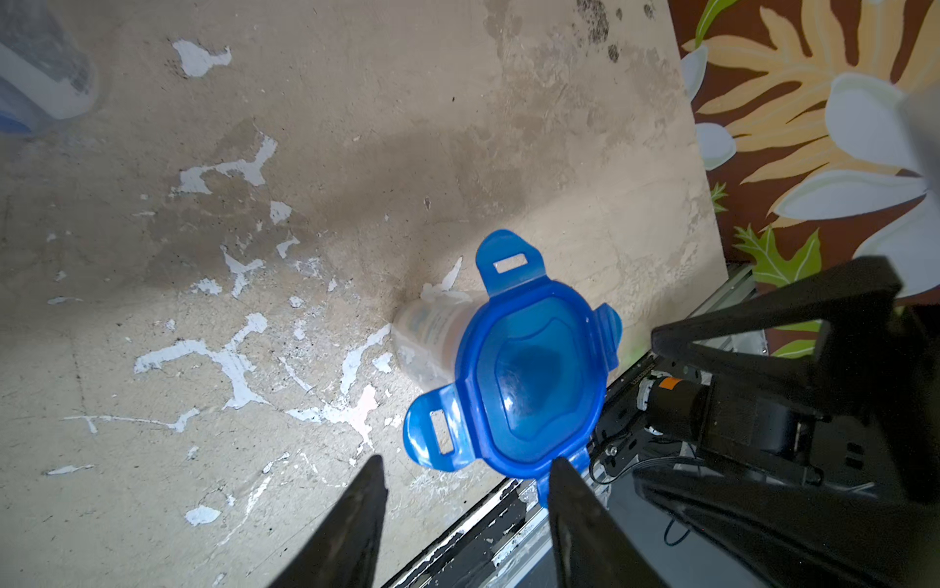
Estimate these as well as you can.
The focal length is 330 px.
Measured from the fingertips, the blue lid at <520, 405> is 6 centimetres away.
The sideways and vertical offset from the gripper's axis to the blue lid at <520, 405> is 2 centimetres right and 2 centimetres down.
